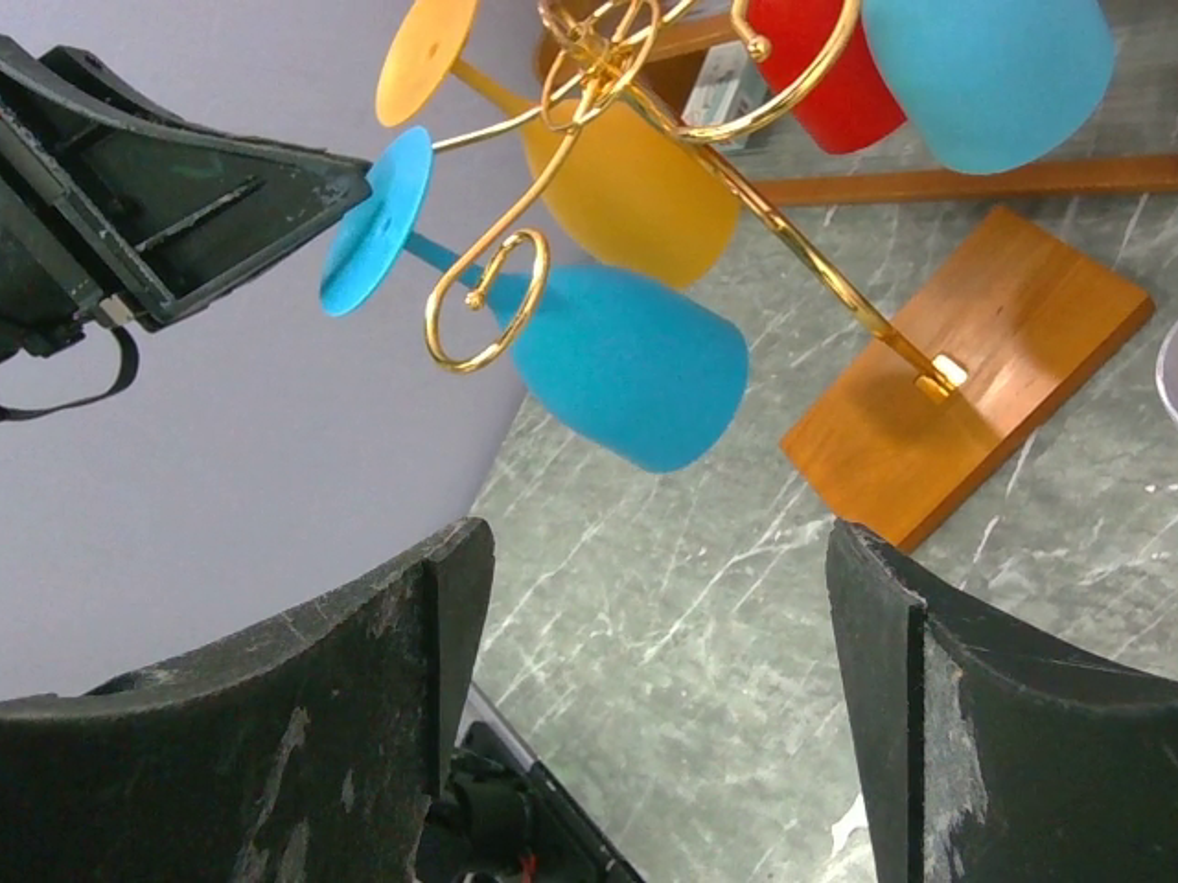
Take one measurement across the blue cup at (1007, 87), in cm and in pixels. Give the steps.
Actual span ≈ 8.2 cm
Edges: (889, 87), (1107, 87)
Span in the image = 1107 - 889 = 218 px
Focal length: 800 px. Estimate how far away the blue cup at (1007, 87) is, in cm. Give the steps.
Distance from the camera = focal length * actual span / span in the image = 800 * 8.2 / 218 = 30.1 cm
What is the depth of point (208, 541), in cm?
68.6
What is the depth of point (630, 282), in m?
0.359
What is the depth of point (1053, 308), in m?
0.458
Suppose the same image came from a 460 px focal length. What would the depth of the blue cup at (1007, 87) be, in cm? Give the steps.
Distance from the camera = focal length * actual span / span in the image = 460 * 8.2 / 218 = 17.3 cm
